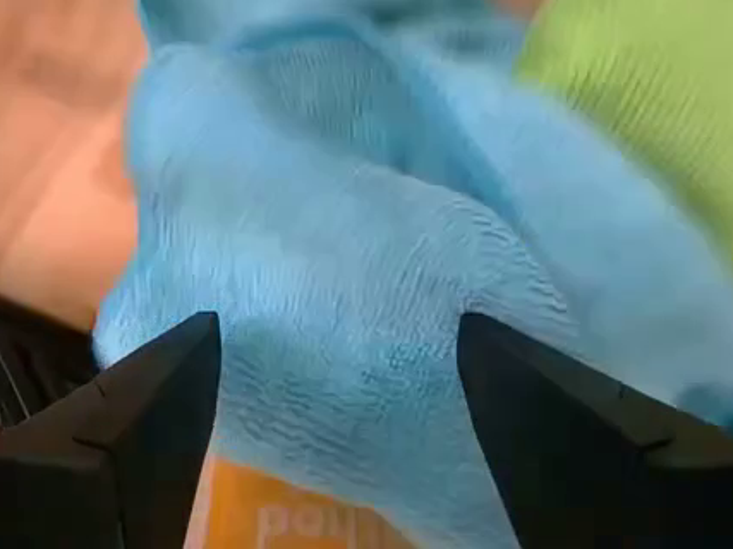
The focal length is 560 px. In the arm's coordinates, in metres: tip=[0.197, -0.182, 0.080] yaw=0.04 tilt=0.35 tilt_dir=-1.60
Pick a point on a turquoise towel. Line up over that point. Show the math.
Turquoise towel: at (327, 275)
Going straight down, the gripper lands at: (346, 327)
Error right in the picture ≈ -0.004 m
Error up in the picture ≈ 0.007 m
Picture right, in the arm's axes = (cos(yaw), sin(yaw)) = (cos(0.04), sin(0.04)) = (0.999, 0.040)
Picture up, in the arm's axes = (-sin(yaw), cos(yaw)) = (-0.040, 0.999)
Move = error right · picture right + error up · picture up = -0.004 · (0.999, 0.040) + 0.007 · (-0.040, 0.999) = (-0.004, 0.007) m
Goal = tip + move = (0.197, -0.182) + (-0.004, 0.007) = (0.193, -0.175) m
Length of the move = √((-0.004)² + 0.007²) = 0.008 m
Lined up before the move (within 0.02 m)? 0.008 < 0.02, so yes
